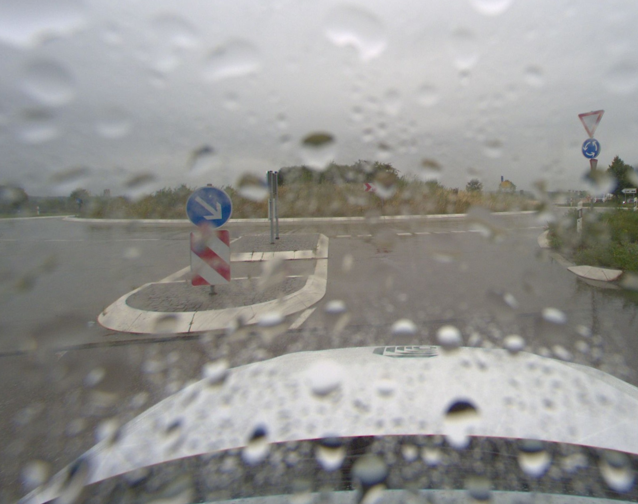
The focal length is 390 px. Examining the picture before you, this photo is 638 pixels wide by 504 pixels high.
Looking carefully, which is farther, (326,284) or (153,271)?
(326,284)

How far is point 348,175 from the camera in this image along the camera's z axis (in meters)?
40.1

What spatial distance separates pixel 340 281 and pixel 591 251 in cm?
495

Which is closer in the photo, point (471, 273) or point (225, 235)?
point (225, 235)

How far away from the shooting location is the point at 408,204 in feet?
79.4

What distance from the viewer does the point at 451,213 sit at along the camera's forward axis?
22.5 m

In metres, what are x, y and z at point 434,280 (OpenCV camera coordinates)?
(2.10, 0.52, 6.82)

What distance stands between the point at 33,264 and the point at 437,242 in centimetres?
1044

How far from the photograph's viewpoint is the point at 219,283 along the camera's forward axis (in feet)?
19.7

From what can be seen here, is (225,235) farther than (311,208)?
No

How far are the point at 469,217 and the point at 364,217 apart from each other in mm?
6529

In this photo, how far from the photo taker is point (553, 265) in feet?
24.1

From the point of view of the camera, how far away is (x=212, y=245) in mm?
5949

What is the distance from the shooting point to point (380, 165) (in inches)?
1550

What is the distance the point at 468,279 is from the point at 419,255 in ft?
8.64

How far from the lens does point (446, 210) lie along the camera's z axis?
76.0 ft

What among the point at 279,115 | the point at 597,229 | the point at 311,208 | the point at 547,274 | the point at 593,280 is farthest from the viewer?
the point at 311,208

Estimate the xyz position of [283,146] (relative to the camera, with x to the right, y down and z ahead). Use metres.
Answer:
(-0.49, -1.54, 5.80)

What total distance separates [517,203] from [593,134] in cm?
1937

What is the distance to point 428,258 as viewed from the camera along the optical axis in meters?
8.99

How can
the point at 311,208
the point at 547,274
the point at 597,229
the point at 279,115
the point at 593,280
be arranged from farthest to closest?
the point at 311,208
the point at 597,229
the point at 547,274
the point at 593,280
the point at 279,115

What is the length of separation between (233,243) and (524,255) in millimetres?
6761

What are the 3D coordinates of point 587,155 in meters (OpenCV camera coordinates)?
(7.87, -2.72, 9.87)
